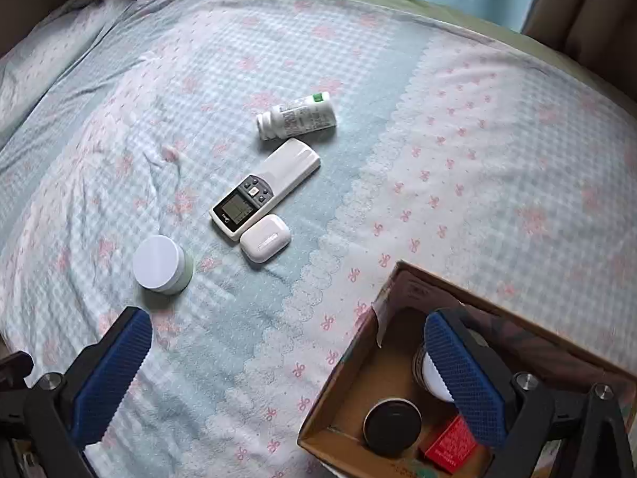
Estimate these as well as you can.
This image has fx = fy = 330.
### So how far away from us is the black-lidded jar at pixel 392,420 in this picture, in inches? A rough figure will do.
It's roughly 9 in from the lens.

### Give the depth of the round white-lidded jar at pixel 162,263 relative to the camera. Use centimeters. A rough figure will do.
Roughly 37 cm.

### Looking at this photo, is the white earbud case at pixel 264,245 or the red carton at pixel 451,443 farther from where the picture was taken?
The white earbud case, I'd say.

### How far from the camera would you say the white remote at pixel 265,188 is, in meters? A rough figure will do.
0.41 m.

